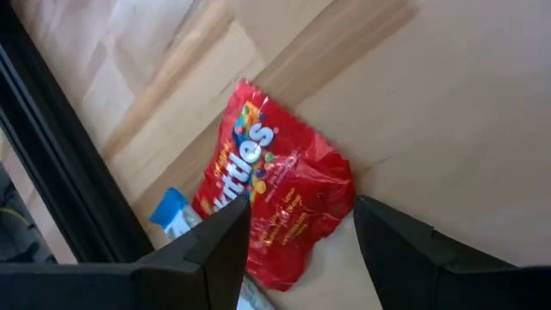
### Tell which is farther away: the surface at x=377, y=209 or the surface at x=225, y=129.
the surface at x=225, y=129

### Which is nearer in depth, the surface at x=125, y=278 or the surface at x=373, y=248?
the surface at x=125, y=278

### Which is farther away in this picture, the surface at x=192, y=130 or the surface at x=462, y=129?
the surface at x=192, y=130

